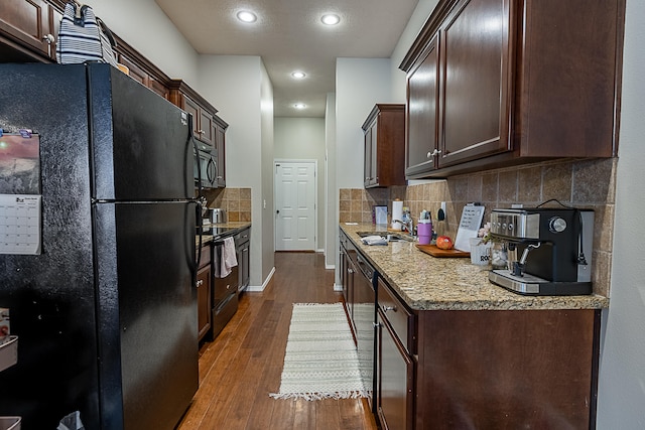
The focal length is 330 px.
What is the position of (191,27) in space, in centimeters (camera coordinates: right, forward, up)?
(-141, 352, 202)

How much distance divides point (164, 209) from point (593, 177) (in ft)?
5.74

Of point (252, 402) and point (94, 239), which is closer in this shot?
point (94, 239)

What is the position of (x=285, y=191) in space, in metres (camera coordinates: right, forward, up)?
(-0.82, 7.25, 0.51)

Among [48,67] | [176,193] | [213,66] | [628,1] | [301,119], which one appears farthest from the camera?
[301,119]

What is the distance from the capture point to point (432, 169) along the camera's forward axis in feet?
5.80

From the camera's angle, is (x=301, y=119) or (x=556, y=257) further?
(x=301, y=119)

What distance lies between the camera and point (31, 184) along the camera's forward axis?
4.06 feet

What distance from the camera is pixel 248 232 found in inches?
163

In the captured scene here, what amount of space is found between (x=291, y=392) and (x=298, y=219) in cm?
536

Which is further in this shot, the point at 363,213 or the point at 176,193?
the point at 363,213

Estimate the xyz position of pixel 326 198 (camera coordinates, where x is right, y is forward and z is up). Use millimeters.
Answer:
(64, 5957, 294)

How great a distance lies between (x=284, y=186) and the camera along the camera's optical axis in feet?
23.8

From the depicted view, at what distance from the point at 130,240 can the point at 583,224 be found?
1676 millimetres

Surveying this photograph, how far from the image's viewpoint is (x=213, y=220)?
3.93 metres

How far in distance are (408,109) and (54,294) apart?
2.12 metres

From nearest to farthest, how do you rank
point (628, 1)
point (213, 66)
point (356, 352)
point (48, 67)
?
point (628, 1) < point (48, 67) < point (356, 352) < point (213, 66)

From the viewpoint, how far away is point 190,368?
6.18 ft

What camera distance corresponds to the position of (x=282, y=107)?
6.51 meters

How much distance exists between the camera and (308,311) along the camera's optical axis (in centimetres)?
352

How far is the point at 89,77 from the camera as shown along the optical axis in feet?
4.01

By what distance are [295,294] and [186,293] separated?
8.03 feet

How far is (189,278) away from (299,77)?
3.96m
